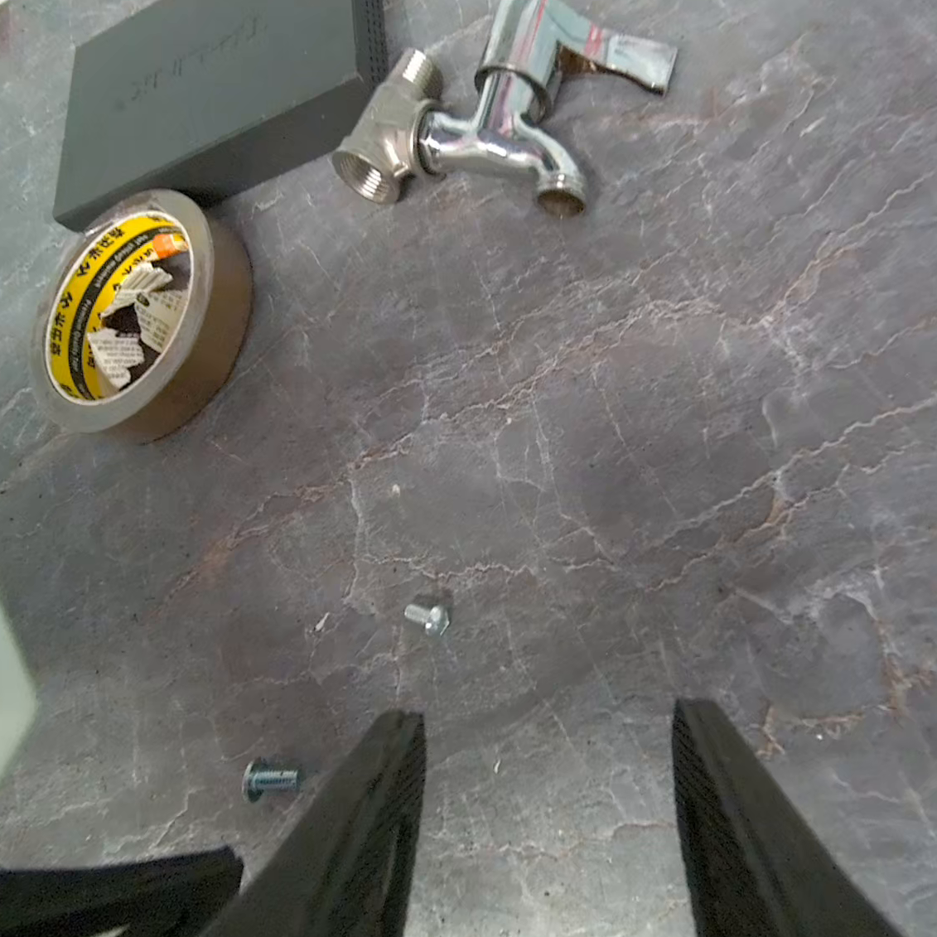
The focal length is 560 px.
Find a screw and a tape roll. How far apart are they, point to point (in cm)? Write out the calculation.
Screw: pixel (263, 777), depth ≈ 17.9 cm
Tape roll: pixel (153, 246), depth ≈ 25.8 cm
Offset in the image plane ≈ 20.6 cm
Depth offset = 25.8 - 17.9 = 7.9 cm
Straight-line distance = √(offset in the image plane² + depth offset²) = √(20.6² + 7.9²) = 22.1 cm
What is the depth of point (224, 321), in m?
0.22
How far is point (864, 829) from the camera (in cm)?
13.0
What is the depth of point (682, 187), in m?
0.19
